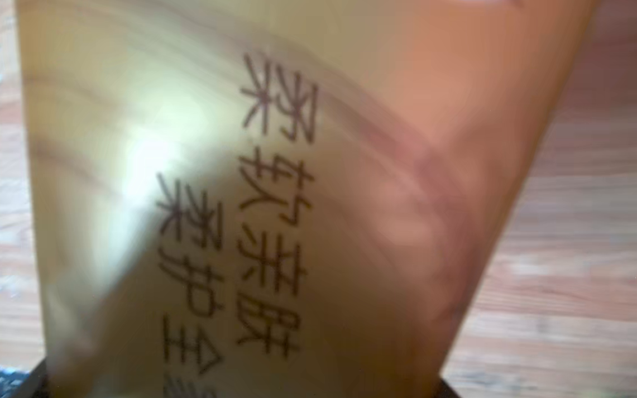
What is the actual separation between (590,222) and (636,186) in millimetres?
16

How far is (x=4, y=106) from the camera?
0.124 m

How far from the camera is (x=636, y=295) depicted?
0.157 meters

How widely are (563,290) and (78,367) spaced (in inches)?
6.12

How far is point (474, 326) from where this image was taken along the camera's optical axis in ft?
0.535

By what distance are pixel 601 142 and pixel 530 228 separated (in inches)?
1.26

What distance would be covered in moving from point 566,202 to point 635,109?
0.031 metres

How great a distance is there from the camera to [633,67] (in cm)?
12.7

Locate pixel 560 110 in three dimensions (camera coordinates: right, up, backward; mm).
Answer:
(72, 27, -131)

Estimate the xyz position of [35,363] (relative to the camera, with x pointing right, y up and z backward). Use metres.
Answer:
(-0.143, -0.078, -0.176)

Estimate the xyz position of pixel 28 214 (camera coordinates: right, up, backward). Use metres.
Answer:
(-0.125, -0.007, -0.142)

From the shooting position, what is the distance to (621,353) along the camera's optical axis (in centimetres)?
16.7

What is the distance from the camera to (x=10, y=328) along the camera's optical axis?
0.549 feet

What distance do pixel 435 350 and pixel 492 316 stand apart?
3.89 inches

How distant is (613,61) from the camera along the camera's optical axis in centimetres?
12.6

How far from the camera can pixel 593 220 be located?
146mm

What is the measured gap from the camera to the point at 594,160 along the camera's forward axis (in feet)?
0.451
